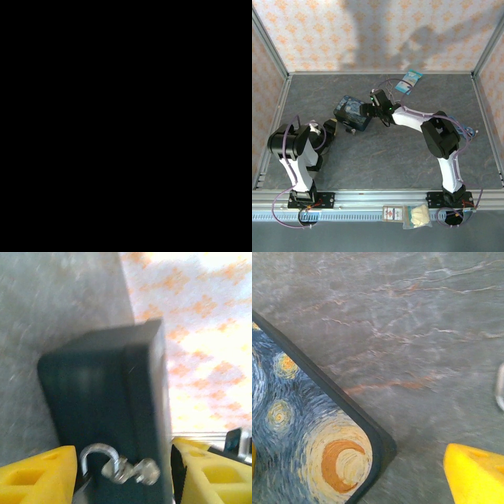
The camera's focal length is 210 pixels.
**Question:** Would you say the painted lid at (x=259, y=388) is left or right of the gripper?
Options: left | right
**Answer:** left

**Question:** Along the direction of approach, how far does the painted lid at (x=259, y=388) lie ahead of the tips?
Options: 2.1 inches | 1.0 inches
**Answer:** 1.0 inches

